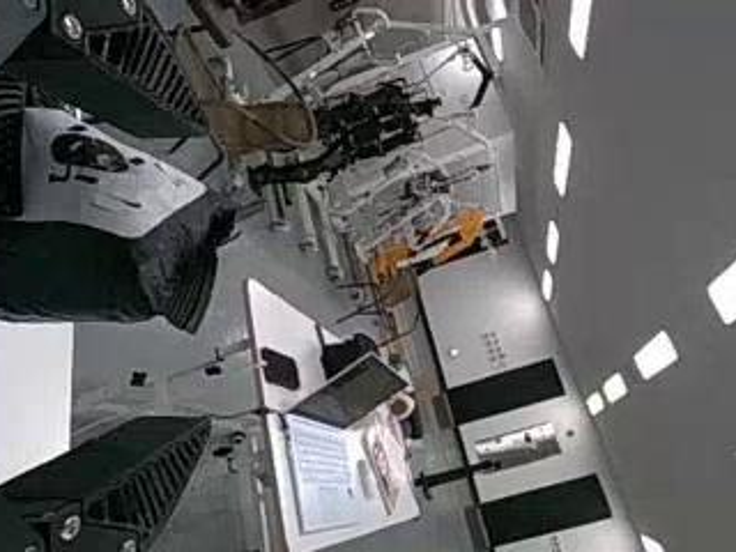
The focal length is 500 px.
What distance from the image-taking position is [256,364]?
3.491 feet

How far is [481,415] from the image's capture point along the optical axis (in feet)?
28.292

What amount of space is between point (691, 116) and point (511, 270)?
563.5cm

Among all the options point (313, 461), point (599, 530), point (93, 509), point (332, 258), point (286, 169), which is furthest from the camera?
point (599, 530)

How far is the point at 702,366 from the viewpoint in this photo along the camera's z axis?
382.0 cm

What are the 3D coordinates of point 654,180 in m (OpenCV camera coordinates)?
(2.161, -0.722, 3.646)

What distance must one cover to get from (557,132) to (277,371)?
5.375m

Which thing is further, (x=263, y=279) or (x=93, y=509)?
(x=263, y=279)

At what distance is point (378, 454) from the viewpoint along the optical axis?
1613 millimetres

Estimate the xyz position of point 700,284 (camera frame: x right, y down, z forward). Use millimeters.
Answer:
(2383, 58, 3448)

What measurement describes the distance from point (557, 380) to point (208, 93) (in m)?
7.947

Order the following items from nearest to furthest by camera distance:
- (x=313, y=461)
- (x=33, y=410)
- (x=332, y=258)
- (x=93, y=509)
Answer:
(x=93, y=509) < (x=33, y=410) < (x=313, y=461) < (x=332, y=258)

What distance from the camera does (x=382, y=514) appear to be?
146.9 cm

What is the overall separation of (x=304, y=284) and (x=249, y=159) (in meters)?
0.998

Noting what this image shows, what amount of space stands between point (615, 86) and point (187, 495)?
3949mm

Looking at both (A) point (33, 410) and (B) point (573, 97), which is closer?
(A) point (33, 410)

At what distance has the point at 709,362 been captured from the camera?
3680mm

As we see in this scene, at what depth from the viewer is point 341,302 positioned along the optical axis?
15.545ft

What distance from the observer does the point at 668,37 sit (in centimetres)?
286.1

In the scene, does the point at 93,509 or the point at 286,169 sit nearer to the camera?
the point at 93,509

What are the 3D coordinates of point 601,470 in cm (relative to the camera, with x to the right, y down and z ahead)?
(402.2, 335.3, 838.6)

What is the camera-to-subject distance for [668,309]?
415.5 centimetres

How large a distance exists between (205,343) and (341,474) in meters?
1.237
